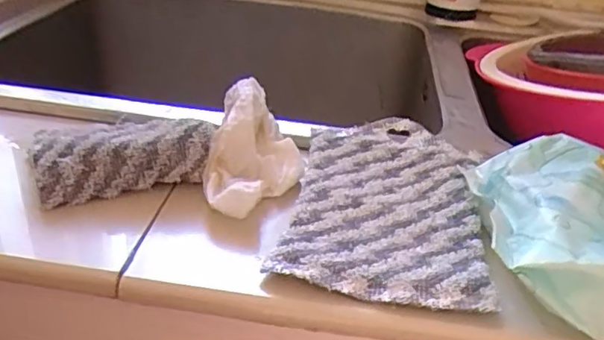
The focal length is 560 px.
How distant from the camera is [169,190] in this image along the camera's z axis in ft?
0.893

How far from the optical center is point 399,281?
0.726ft

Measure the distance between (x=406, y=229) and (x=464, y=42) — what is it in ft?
1.155

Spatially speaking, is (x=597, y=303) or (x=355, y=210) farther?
(x=355, y=210)

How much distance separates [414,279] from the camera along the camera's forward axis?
22.2cm

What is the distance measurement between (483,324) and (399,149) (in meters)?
0.118

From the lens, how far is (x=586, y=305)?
0.203 metres

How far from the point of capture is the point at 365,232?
0.247m

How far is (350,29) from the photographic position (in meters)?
0.621

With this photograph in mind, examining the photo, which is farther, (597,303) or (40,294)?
(40,294)

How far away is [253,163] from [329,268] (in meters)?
0.067

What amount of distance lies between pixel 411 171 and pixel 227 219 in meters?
0.099

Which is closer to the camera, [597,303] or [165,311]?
[597,303]

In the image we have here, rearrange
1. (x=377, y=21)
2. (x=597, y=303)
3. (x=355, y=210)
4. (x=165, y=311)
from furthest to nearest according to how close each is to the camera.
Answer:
1. (x=377, y=21)
2. (x=355, y=210)
3. (x=165, y=311)
4. (x=597, y=303)

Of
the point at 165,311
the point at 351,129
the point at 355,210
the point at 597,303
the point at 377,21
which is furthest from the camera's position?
the point at 377,21

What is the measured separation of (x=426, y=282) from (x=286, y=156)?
0.323ft

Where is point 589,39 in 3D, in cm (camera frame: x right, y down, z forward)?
(25.6, -11.6, 49.9)

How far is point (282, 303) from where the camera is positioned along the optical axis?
220 millimetres

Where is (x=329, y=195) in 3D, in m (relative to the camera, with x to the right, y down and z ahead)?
(0.013, 0.012, 0.265)

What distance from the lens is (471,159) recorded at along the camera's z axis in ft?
0.986

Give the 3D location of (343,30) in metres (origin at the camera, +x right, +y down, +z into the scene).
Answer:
(0.047, -0.158, 0.631)

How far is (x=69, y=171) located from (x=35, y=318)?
0.212 feet

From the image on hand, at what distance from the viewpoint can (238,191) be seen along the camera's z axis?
24.7 cm
